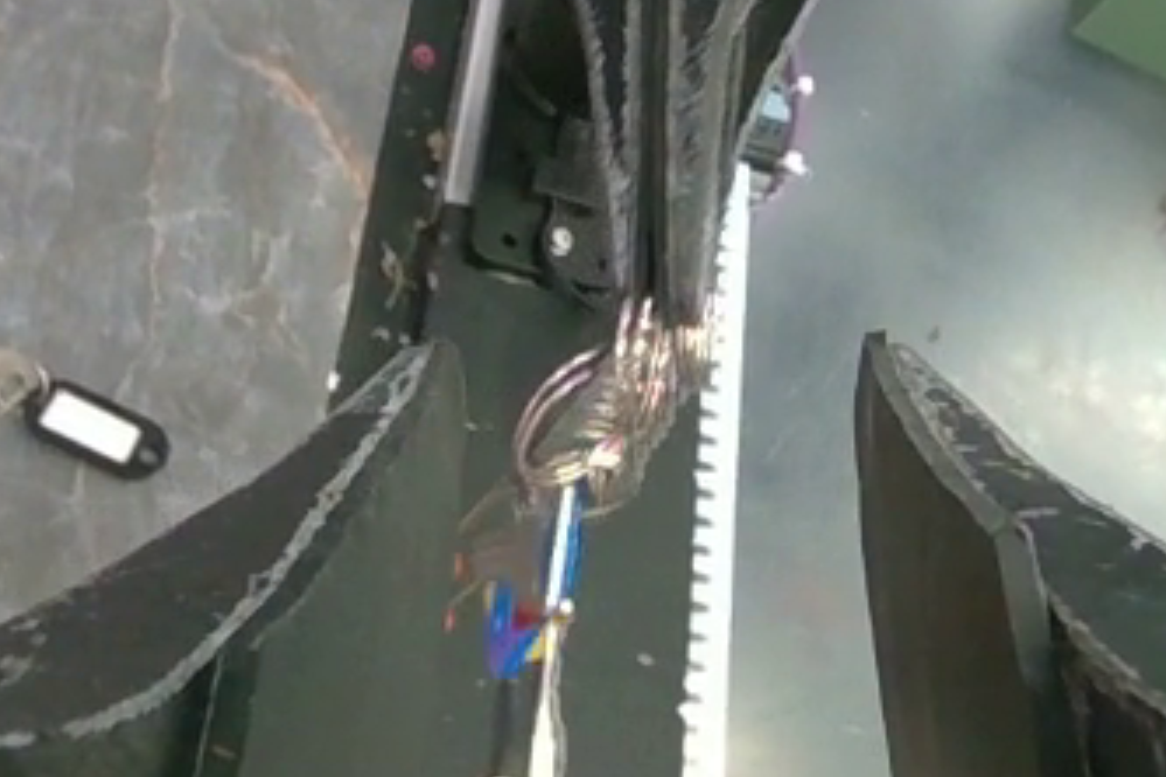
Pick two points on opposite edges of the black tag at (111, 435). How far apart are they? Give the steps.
Actual size ≈ 4.6 cm
Edges: (33, 399), (163, 460)
Size in pixels = sqrt((163 - 33)^2 + (460 - 399)^2) = 144 px
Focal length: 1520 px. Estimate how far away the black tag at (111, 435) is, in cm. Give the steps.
Depth = focal length * actual size / size in pixels = 1520 * 4.6 / 144 = 48.6 cm
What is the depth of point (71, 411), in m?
0.497
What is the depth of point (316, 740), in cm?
8.5
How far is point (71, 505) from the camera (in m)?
0.487
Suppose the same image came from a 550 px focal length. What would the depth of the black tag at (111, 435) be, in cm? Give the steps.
Depth = focal length * actual size / size in pixels = 550 * 4.6 / 144 = 17.6 cm
